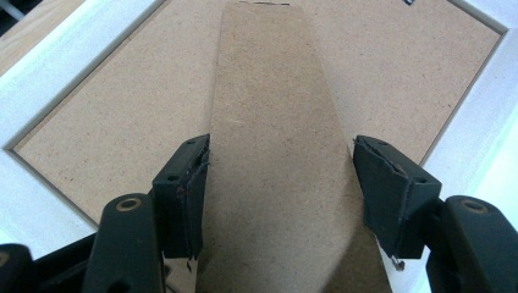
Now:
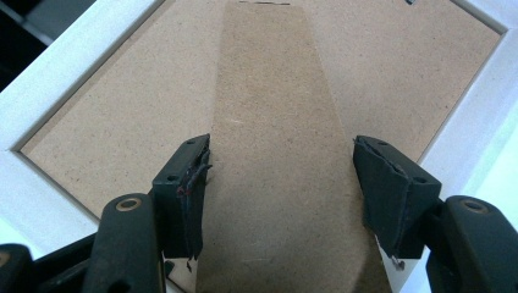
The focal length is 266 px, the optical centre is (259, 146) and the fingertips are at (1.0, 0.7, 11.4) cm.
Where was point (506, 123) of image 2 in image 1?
[510, 121]
